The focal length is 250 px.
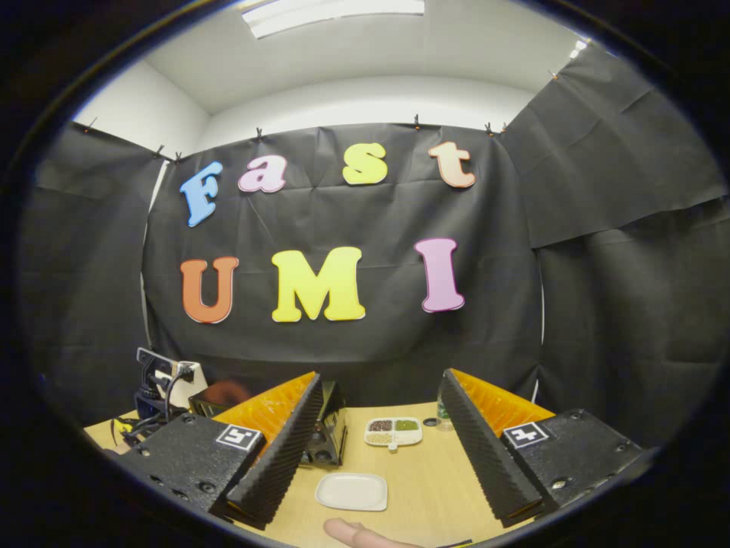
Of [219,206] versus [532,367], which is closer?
[532,367]

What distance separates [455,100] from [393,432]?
1.938 metres

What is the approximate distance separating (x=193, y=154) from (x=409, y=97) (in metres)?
1.364

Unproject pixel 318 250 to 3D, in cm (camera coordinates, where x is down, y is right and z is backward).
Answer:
(-10.8, -18.3, -95.5)

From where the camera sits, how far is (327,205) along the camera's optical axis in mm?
987

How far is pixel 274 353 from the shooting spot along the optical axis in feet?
2.826

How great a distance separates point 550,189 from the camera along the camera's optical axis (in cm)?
70.7

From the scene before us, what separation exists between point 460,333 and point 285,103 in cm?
178.0

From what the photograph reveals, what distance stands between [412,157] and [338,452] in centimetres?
127.9

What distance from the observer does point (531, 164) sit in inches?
31.39

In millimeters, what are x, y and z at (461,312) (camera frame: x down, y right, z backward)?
(168, 370, -881)

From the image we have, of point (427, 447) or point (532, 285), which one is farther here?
point (532, 285)

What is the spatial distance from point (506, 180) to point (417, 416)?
119.6 cm

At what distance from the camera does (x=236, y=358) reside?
0.851m

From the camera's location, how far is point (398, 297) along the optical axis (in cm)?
89.9

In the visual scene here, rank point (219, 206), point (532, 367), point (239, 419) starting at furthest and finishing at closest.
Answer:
point (219, 206)
point (532, 367)
point (239, 419)

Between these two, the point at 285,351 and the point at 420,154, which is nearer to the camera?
the point at 285,351

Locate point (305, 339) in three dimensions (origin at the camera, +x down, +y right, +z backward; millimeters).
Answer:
(277, -228, -877)

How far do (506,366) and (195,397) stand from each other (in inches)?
43.46

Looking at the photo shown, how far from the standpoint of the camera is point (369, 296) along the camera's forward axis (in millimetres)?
908

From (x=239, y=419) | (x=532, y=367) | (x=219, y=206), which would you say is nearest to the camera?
(x=239, y=419)

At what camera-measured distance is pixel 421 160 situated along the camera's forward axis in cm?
101.0

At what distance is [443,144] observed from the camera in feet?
3.333
